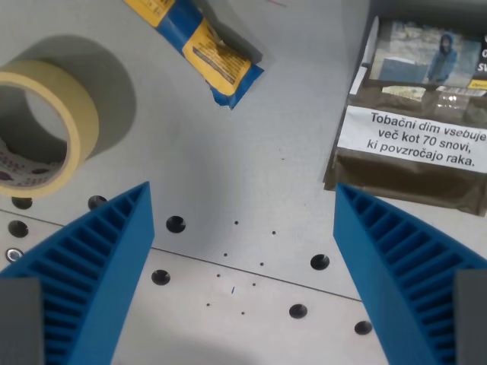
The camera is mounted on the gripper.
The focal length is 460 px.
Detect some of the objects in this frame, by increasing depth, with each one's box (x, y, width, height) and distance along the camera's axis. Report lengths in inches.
1. yellow blue snack bar: [125, 0, 138, 109], 13.1 in
2. beige masking tape roll: [0, 61, 99, 137], 14.3 in
3. brown tobacco pouch: [324, 83, 163, 133], 15.1 in

